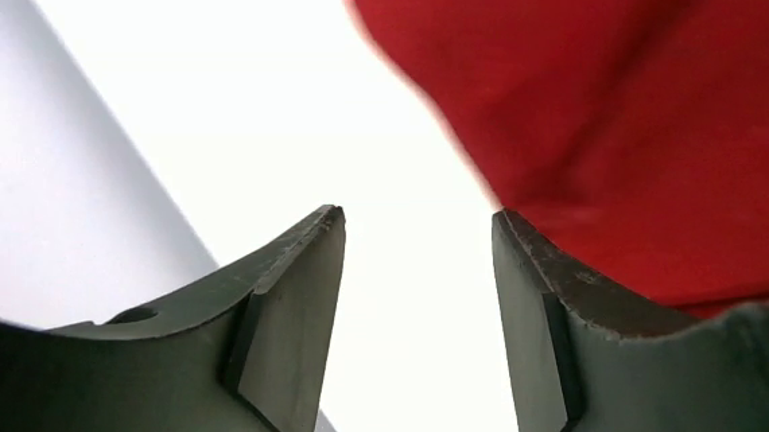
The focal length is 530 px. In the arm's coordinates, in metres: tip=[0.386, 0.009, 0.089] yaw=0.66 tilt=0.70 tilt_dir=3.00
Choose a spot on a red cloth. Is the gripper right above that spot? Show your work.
Red cloth: pixel (624, 15)
Spot straight below the gripper: (505, 138)
Error right in the picture ≈ 0.039 m
Error up in the picture ≈ 0.049 m
Picture right, in the arm's axes = (cos(yaw), sin(yaw)) = (cos(0.66), sin(0.66)) = (0.790, 0.613)
Picture up, in the arm's axes = (-sin(yaw), cos(yaw)) = (-0.613, 0.790)
Move = error right * picture right + error up * picture up = 0.039 * (0.790, 0.613) + 0.049 * (-0.613, 0.790) = (0.001, 0.063) m
Goal = tip + move = (0.386, 0.009) + (0.001, 0.063) = (0.387, 0.072) m
Length of the move = sqrt(0.001^2 + 0.063^2) = 0.063 m
Lined up (within 0.02 m)? 0.063 >= 0.02, so no
